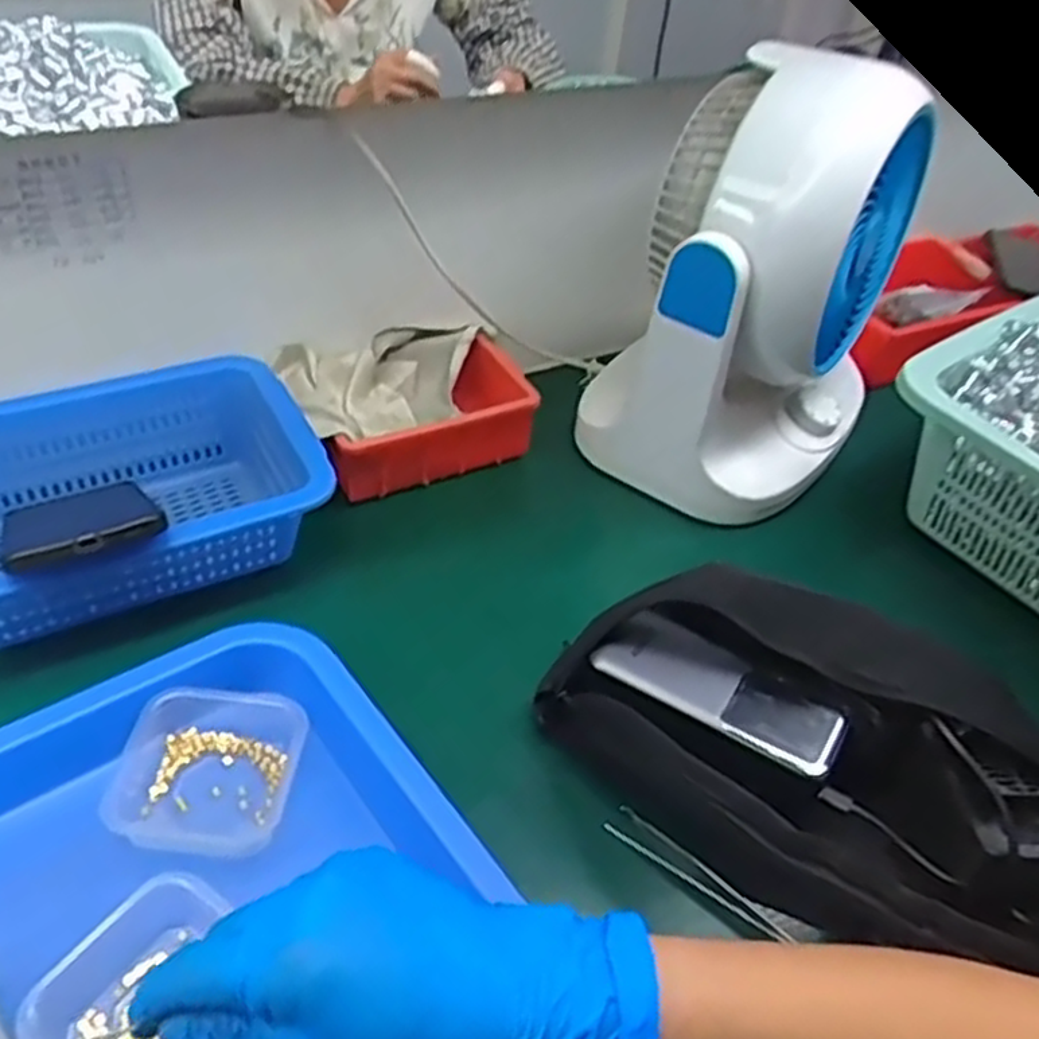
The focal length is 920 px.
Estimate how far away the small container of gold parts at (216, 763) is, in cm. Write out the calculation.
Edge pixels: (115, 772), (295, 772)
Physical size ≈ 8.7 cm
Apparent size = 295 - 115 = 180 px
Distance = focal length × physical size / apparent size = 920 × 8.7 / 180 = 44.5 cm
